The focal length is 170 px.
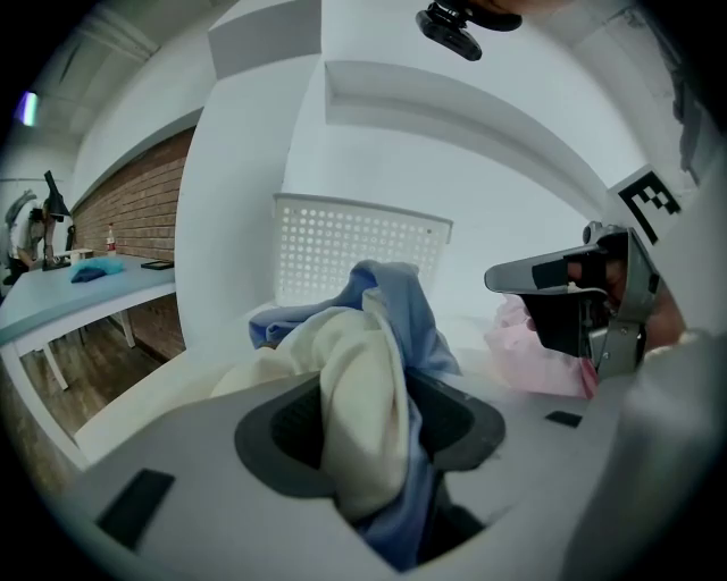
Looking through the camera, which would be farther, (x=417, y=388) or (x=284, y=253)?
(x=284, y=253)

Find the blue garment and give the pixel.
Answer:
(397, 306)

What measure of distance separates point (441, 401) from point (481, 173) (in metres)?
0.74

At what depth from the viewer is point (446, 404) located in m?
0.07

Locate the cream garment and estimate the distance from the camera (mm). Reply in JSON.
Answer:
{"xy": [364, 397], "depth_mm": 84}

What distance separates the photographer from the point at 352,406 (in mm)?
83

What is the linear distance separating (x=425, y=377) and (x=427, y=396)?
0.01m

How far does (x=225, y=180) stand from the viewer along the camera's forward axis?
0.33m

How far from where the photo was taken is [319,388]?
88 mm

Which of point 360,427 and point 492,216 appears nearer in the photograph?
point 360,427

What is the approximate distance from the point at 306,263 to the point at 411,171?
0.47m

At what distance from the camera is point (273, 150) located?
313 mm

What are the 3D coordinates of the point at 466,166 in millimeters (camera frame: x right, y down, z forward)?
(355, -434, 485)

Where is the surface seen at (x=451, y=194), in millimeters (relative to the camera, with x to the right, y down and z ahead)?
(291, -320, 511)

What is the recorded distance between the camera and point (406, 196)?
515 millimetres

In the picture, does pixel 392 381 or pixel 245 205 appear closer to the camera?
pixel 392 381

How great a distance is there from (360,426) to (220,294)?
508 mm

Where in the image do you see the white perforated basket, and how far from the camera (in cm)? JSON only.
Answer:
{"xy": [341, 244], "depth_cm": 28.9}

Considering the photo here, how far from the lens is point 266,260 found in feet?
1.23

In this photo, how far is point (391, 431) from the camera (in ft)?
0.25
